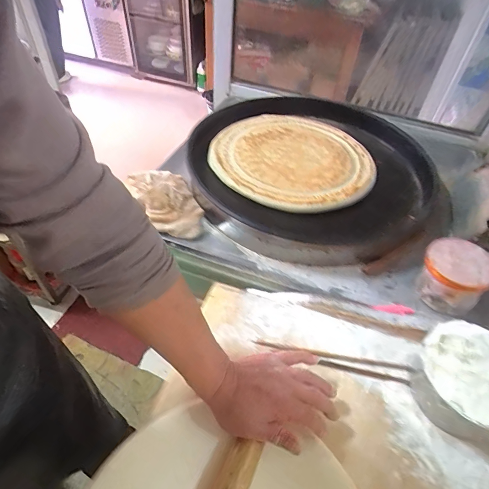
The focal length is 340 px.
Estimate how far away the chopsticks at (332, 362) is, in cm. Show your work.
Edge pixels: (254, 341), (411, 373)
Physical size ≈ 23.5 cm
Size in the image = √((411 − 254)² + (373 − 341)²) = 160 px
Depth = focal length × physical size / size in the image = 340 × 23.5 / 160 = 49.9 cm
